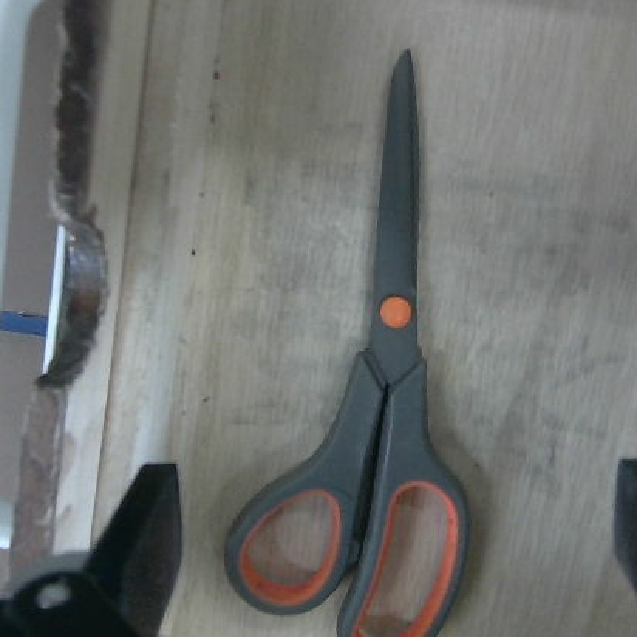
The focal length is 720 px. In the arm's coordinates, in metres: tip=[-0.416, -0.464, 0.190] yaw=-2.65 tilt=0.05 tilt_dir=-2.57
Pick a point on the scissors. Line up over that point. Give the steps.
Scissors: pixel (373, 501)
Going straight down, the gripper lands at: (369, 438)
Error right in the image ≈ 0.001 m
Error up in the image ≈ -0.020 m
Image right, in the arm's axes = (cos(yaw), sin(yaw)) = (cos(-2.65), sin(-2.65)) = (-0.882, -0.472)
Image up, in the arm's axes = (-sin(yaw), cos(yaw)) = (0.472, -0.882)
Move = error right * image right + error up * image up = 0.001 * (-0.882, -0.472) + (-0.020) * (0.472, -0.882) = (-0.010, 0.017) m
Target = tip + move = (-0.416, -0.464) + (-0.010, 0.017) = (-0.426, -0.447) m
Length of the move = sqrt((-0.010)^2 + 0.017^2) = 0.01972 m
Lined up before the move (within 0.02 m)? 0.01972 < 0.02, so yes
